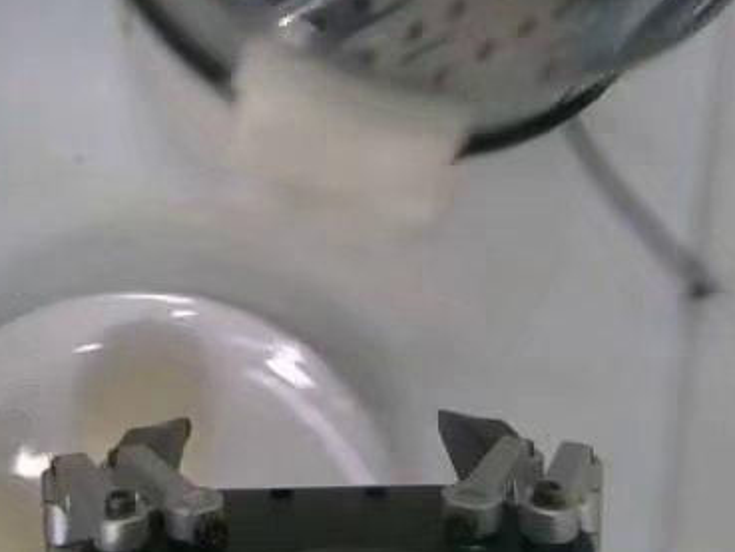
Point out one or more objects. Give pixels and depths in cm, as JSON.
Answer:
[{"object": "plate", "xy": [14, 409], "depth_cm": 35.3}]

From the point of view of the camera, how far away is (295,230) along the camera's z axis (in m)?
0.425

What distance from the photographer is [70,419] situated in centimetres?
36.4

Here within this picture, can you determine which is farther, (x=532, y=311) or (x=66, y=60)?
(x=532, y=311)

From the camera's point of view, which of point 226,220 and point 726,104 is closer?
point 226,220

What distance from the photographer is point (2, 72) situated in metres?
0.388

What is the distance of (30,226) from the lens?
0.381 metres

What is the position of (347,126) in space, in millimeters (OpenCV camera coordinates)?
(-8, -52, 232)

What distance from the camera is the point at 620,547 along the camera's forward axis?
1.487 ft

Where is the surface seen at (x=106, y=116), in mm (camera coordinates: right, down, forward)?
(-165, -101, 402)

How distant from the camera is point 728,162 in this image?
1.703 ft

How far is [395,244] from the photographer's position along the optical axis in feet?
1.450

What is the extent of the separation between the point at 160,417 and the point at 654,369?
33.8cm

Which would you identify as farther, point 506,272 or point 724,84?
point 724,84

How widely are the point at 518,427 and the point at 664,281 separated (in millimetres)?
153

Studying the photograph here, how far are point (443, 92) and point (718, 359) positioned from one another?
0.368m

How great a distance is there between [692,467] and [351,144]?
0.378 meters

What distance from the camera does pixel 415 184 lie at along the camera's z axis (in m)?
0.241
